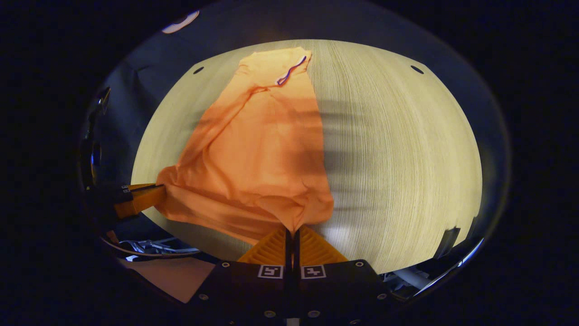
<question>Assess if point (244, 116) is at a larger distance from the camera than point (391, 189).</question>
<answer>Yes</answer>
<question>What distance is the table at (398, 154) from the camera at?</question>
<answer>Somewhere near 0.165 m.</answer>
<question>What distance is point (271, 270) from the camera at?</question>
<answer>It's about 0.063 m away.</answer>
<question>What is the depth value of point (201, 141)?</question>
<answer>Point (201, 141) sits about 0.205 m away.</answer>
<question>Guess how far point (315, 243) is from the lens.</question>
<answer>Looks like 0.107 m.</answer>
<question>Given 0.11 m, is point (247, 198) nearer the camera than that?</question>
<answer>No</answer>
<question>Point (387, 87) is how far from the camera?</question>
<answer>0.204 m or so.</answer>
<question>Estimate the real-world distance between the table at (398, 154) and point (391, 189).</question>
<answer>The distance is about 0.060 m.</answer>
